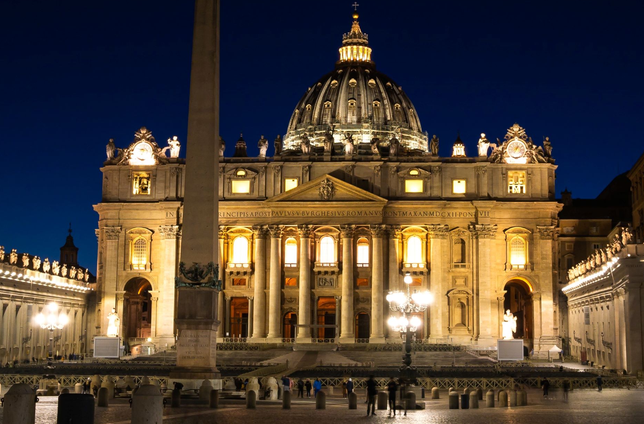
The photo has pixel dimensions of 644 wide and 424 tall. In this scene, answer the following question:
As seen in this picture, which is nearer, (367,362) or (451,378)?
(451,378)

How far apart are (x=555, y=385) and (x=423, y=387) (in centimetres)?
737

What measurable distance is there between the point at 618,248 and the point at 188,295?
34.0 m

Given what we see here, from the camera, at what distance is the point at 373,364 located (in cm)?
6633

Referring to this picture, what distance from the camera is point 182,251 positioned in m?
34.0

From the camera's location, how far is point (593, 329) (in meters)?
74.6

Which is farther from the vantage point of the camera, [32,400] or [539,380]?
[539,380]

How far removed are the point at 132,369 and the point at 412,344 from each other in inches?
1194

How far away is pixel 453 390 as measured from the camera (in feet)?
130

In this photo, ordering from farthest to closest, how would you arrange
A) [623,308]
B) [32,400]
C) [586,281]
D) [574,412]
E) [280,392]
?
[586,281] → [623,308] → [280,392] → [574,412] → [32,400]

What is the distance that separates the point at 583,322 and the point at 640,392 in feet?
116

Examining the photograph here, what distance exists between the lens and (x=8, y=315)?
233 feet

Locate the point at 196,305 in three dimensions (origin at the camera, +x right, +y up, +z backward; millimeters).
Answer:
(-4311, -3199, -34736)

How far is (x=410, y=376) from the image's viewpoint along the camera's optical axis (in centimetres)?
4209

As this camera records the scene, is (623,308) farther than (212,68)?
Yes

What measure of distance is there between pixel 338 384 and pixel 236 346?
113 ft

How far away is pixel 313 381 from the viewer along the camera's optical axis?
4441 cm

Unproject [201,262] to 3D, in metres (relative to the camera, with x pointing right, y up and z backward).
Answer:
(-4.03, -1.69, -34.01)

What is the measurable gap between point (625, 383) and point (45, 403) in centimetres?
2827

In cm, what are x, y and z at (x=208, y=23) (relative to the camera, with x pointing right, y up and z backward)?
(-397, 661, -3528)

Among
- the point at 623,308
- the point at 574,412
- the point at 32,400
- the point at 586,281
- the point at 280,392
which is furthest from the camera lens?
the point at 586,281

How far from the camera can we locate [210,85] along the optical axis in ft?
114

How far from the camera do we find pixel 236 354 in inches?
2904
